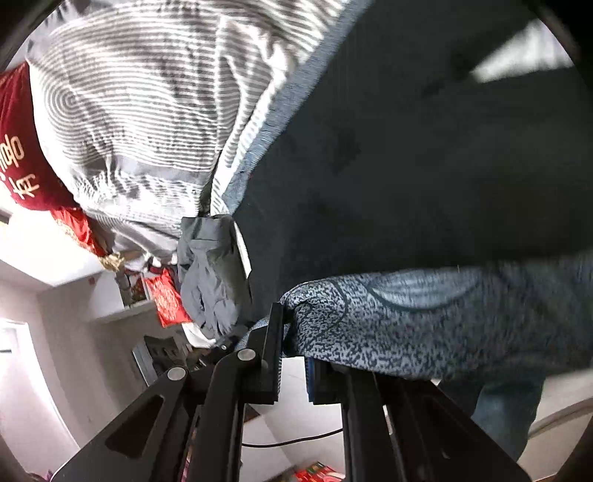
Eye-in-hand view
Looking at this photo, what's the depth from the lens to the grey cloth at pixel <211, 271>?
517 mm
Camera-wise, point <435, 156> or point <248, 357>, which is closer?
point <248, 357>
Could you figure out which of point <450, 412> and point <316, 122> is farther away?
point <316, 122>
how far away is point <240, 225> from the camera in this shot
423 mm
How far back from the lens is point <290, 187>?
285 mm
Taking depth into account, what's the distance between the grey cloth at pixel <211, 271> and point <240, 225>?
163 mm
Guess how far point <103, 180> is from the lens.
452 mm
